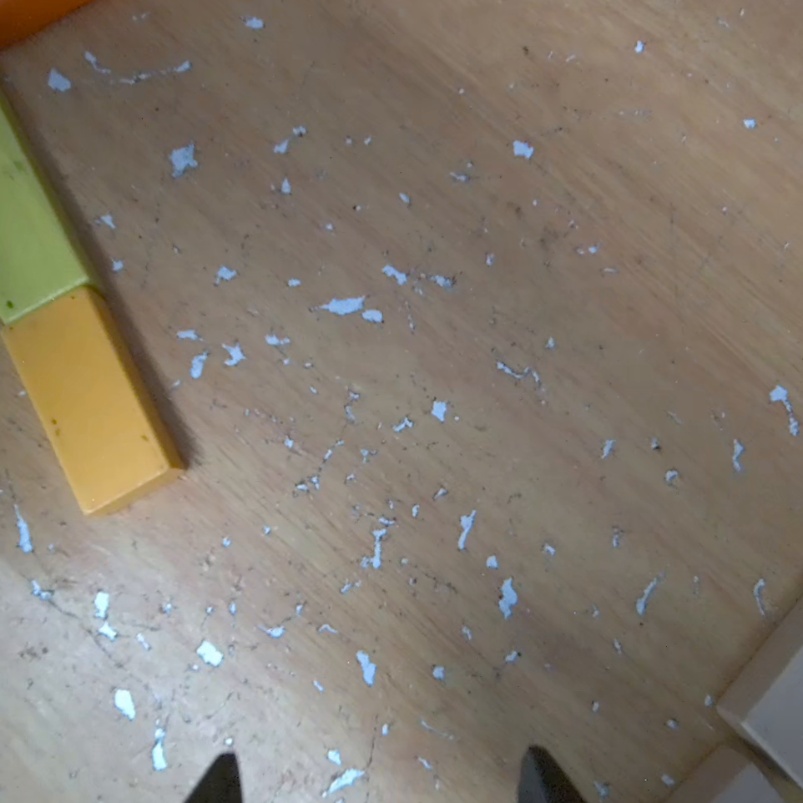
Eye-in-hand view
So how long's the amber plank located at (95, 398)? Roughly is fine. It comes to about 6 cm.
